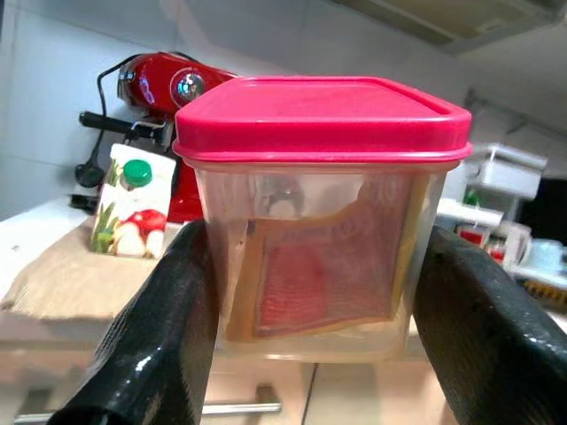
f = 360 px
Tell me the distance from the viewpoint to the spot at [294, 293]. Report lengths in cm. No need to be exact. 9 cm
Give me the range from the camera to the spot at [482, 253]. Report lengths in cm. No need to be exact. 7 cm
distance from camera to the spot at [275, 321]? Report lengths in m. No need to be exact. 0.10 m
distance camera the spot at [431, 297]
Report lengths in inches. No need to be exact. 3 in
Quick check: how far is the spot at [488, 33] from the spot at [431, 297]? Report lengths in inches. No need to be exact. 39 in
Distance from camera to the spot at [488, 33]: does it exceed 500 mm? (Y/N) Y
